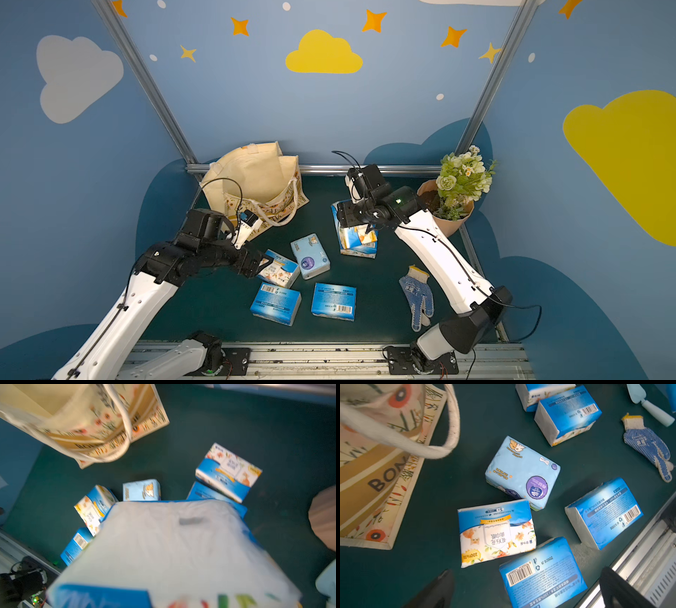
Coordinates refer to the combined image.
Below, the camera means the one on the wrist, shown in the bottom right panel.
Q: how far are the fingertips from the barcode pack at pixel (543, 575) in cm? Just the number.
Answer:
17.8
